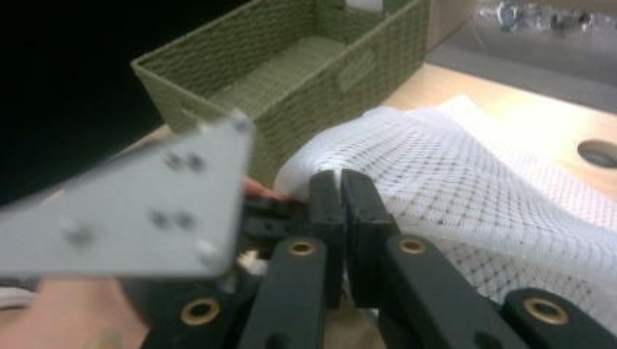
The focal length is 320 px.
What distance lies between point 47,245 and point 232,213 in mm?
48

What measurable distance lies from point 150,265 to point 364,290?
5.8 centimetres

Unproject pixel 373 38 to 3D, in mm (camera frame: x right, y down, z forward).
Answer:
(85, -176, 408)

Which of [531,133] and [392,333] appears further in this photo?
[531,133]

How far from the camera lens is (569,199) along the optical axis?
32.1 cm

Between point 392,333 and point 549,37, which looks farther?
point 549,37

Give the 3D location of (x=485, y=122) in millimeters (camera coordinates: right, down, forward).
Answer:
(233, -68, 414)

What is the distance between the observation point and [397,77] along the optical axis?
49.6 centimetres

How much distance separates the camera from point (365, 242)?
0.252ft

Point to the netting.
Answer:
(450, 197)

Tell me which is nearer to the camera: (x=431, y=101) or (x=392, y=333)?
(x=392, y=333)

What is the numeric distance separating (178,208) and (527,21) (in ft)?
7.933

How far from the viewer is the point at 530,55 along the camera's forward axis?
165.2cm

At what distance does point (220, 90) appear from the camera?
1.839 ft

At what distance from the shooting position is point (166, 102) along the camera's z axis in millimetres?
438

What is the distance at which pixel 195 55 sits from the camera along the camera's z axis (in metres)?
0.501

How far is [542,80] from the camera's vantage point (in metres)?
1.512

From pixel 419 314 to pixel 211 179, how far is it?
74mm
